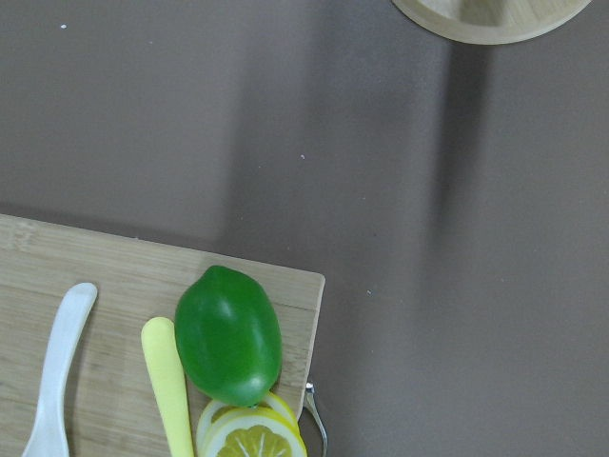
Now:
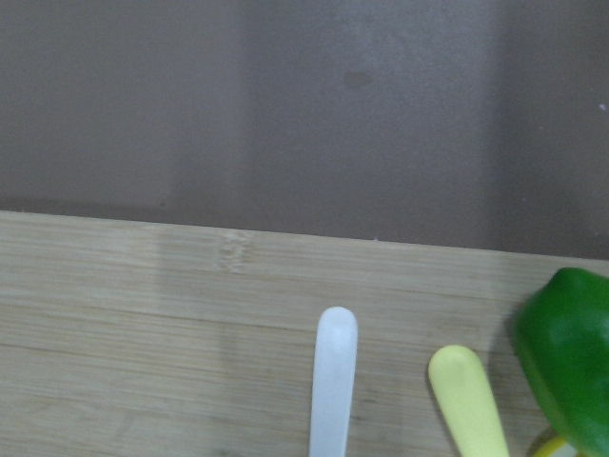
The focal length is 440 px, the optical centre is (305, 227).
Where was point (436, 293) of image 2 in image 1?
[158, 279]
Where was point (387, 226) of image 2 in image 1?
[145, 228]
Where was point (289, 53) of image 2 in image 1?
[91, 95]
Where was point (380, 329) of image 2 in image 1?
[117, 302]
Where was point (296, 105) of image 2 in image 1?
[92, 133]
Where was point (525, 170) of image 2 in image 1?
[244, 198]
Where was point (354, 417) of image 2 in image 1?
[92, 364]
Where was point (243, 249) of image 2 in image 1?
[30, 235]
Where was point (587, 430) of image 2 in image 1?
[192, 372]
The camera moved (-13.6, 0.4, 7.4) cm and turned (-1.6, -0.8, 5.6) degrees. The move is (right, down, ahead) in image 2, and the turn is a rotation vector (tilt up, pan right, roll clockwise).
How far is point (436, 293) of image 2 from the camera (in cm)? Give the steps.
In image 1: (158, 279)
Lens distortion: small
Corrected for the turn = (158, 279) rotated by (1.6, 0.8, -5.6) degrees = (170, 280)
Disparity in x = 170 - 436 = -266 px
Pixels from centre = 170 - 305 = -135 px
Depth = (focal length * move right - pixels from centre * move ahead) / disparity = (440 * (-13.6) - (-135) * 7.4) / (-266) = (-5984 - (-999)) / (-266) = -4985 / (-266) = 18.7 cm
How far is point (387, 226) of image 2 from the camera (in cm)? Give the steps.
In image 1: (145, 228)
Lens distortion: small
Corrected for the turn = (145, 228) rotated by (1.6, 0.8, -5.6) degrees = (152, 231)
Disparity in x = 152 - 387 = -235 px
Pixels from centre = 152 - 305 = -153 px
Depth = (focal length * move right - pixels from centre * move ahead) / disparity = (440 * (-13.6) - (-153) * 7.4) / (-235) = (-5984 - (-1132.2)) / (-235) = -4851.8 / (-235) = 20.6 cm
